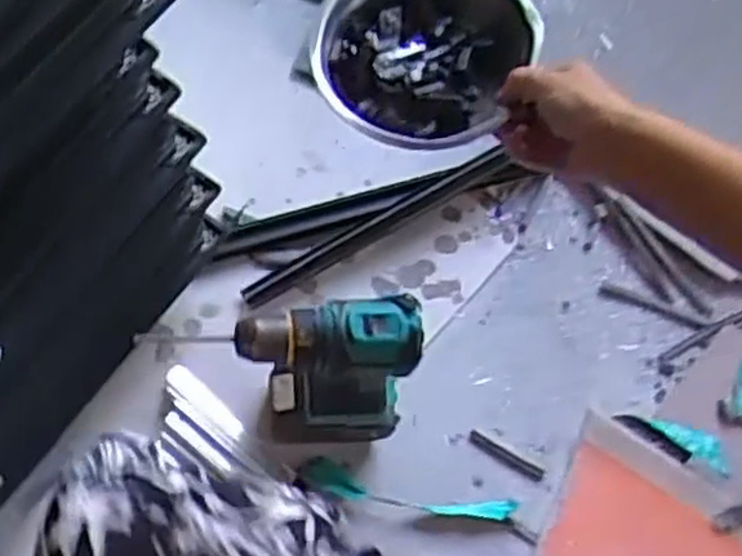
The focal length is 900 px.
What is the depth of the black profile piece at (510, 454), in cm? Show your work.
Opposite edges: (469, 433), (544, 477)
Actual span ≈ 8.7 cm
Span in the image = sqrt((544 - 469)^2 + (477 - 433)^2) = 87 px
Depth = focal length * actual span / span in the image = 900 * 8.7 / 87 = 90.0 cm
